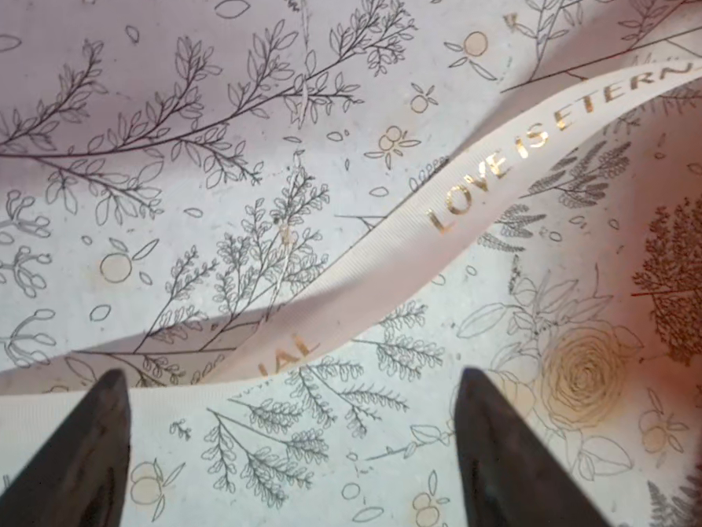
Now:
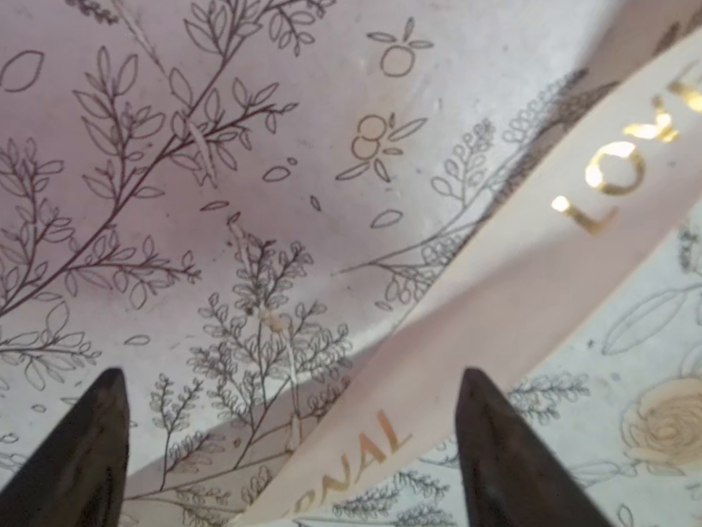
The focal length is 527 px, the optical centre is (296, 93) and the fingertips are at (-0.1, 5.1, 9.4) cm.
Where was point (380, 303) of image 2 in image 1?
[352, 247]
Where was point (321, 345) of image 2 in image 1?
[307, 265]
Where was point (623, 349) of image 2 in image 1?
[467, 337]
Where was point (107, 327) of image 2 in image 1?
[179, 193]
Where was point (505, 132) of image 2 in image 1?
[452, 167]
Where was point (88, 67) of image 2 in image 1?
[269, 25]
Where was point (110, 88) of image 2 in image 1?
[274, 43]
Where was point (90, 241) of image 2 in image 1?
[207, 127]
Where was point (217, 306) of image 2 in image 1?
[258, 208]
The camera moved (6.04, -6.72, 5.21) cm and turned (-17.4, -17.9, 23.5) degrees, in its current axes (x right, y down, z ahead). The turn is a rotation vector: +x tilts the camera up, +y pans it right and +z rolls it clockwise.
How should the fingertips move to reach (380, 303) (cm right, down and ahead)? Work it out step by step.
In image 1: (352, 247)
Lens distortion: small
With the camera's turn undone = (352, 247) rotated by (17.4, 17.9, -23.5) degrees = (551, 20)
Shift in y = 20 - 303 = -283 px
Pixels from centre = 20 - 93 = -73 px
Depth = (focal length × move down - pixels from centre × move ahead) / shift = (527 × (-6.72) - (-73) × 5.21) / (-283) = (-3541.44 - (-380.33)) / (-283) = -3161.11 / (-283) = 11.2 cm
Right of the camera ≈ 1.8 cm
Down from the camera ≈ 4.2 cm
Offset = (right, down, depth) - fingertips = (1.8, 4.2, 11.2) - (-0.1, 5.1, 9.4) = (1.9, -0.9, 1.8) cm
Is that point where the fingertips would close? no
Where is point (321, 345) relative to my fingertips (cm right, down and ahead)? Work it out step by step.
In image 1: (307, 265)
Lens distortion: small
With the camera's turn undone = (307, 265) rotated by (17.4, 17.9, -23.5) degrees = (509, 55)
Shift in y = 55 - 345 = -290 px
Pixels from centre = 55 - 93 = -38 px
Depth = (focal length × move down - pixels from centre × move ahead) / shift = (527 × (-6.72) - (-38) × 5.21) / (-290) = (-3541.44 - (-197.98)) / (-290) = -3343.46 / (-290) = 11.5 cm
Right of the camera ≈ 0.6 cm
Down from the camera ≈ 5.1 cm
Offset = (right, down, depth) - fingertips = (0.6, 5.1, 11.5) - (-0.1, 5.1, 9.4) = (0.7, 0.0, 2.1) cm
Is that point where the fingertips would close? no
